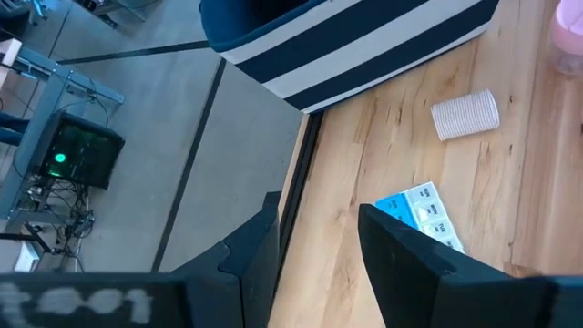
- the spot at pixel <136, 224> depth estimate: 2.13 m
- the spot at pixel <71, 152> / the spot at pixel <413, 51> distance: 2.64 m
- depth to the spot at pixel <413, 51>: 0.45 m
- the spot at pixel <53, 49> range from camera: 4.20 m
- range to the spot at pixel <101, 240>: 2.29 m
